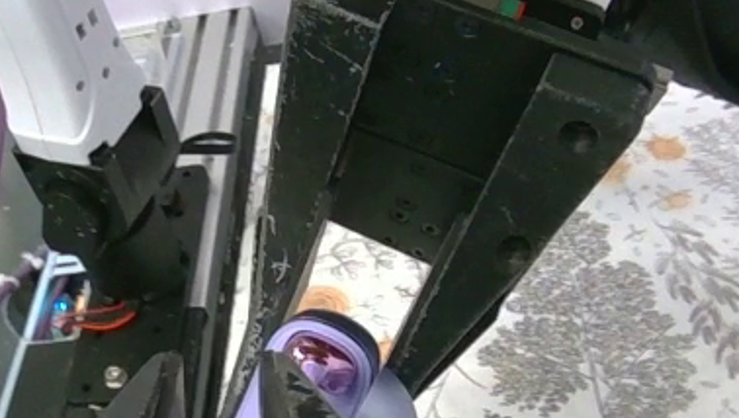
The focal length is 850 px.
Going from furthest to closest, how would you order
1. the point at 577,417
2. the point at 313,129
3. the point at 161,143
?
1. the point at 161,143
2. the point at 577,417
3. the point at 313,129

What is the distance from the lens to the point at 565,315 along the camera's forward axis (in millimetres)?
492

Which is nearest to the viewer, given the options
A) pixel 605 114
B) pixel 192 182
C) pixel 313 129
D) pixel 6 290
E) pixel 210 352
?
pixel 605 114

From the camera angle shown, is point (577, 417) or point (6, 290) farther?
point (6, 290)

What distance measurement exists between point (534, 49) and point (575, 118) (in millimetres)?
18

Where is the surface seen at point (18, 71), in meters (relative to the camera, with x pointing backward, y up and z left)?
(-0.397, 0.068, 0.171)

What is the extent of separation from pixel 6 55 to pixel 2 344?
23.1cm

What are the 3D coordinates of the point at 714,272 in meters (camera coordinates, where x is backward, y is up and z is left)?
(-0.497, -0.036, -0.185)

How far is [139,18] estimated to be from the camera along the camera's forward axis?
0.779m

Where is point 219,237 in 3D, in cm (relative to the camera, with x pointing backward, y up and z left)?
(-57.8, -2.0, 10.4)

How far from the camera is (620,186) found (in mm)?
552

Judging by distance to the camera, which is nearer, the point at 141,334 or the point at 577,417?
the point at 577,417

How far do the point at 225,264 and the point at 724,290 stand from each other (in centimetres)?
29.5

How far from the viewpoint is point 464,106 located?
0.210m

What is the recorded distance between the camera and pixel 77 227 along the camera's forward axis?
1.505 feet

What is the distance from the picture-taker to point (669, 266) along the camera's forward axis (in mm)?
504

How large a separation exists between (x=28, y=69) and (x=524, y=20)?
0.935 feet

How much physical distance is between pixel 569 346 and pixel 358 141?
285 mm

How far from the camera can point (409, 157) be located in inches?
9.07

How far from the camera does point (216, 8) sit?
30.32 inches

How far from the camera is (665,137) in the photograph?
0.574m

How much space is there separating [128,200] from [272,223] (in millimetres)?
266

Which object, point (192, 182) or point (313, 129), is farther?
point (192, 182)
